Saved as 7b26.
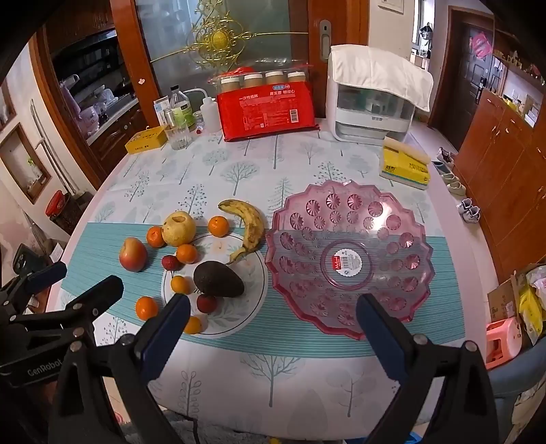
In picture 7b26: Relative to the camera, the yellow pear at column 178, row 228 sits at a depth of 349 mm.
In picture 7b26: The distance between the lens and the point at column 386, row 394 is 218 mm.
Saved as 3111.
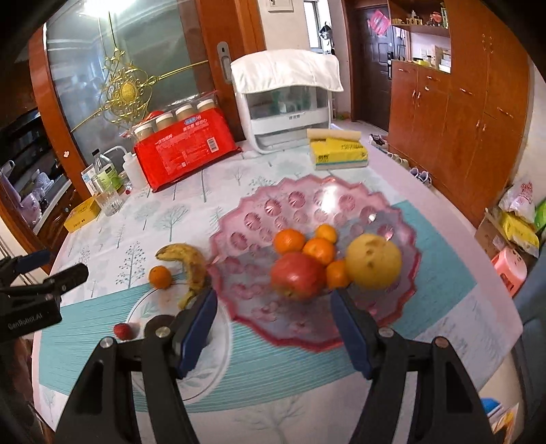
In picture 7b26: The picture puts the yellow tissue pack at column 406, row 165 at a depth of 421 mm.
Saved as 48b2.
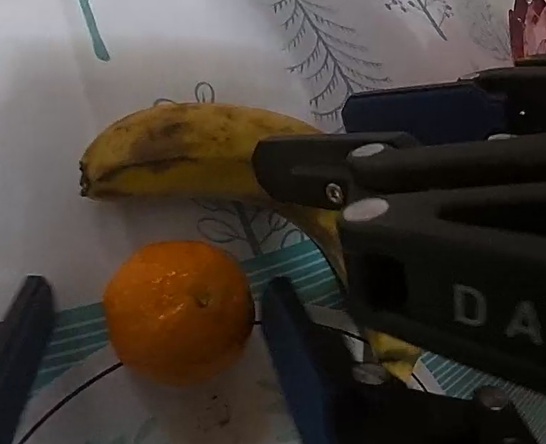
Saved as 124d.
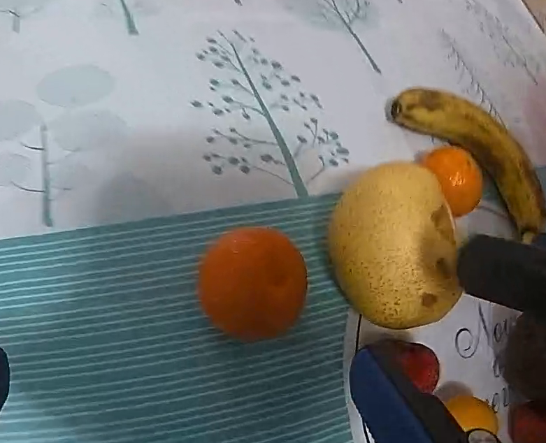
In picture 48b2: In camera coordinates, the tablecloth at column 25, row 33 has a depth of 139 mm.
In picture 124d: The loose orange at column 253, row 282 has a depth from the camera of 156 mm.
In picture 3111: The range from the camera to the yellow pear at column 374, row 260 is 197 mm.
